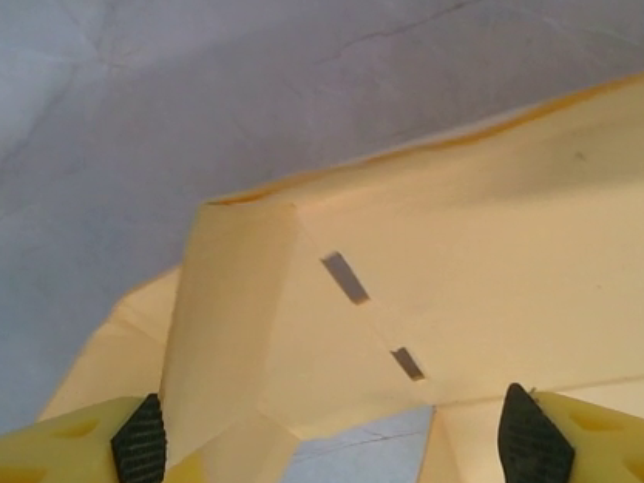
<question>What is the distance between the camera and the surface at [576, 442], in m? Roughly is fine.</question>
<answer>0.07 meters, roughly.</answer>
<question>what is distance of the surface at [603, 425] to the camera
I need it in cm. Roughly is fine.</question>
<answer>Roughly 8 centimeters.</answer>
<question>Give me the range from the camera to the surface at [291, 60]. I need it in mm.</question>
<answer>Estimated at 164 millimeters.</answer>
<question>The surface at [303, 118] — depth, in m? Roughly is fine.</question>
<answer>Estimated at 0.17 meters.</answer>
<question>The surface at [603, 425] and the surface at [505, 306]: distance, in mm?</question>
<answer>86 millimeters</answer>
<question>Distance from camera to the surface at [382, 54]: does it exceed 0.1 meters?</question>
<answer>yes</answer>
